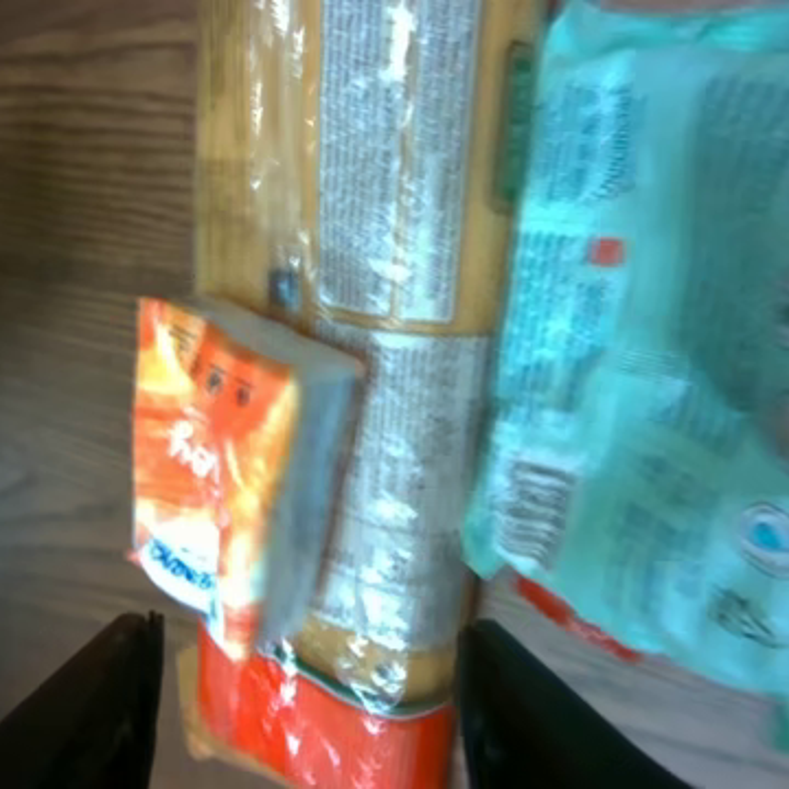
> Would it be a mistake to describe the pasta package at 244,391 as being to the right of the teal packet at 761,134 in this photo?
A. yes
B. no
A
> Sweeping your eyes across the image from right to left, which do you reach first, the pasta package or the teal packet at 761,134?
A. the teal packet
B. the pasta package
A
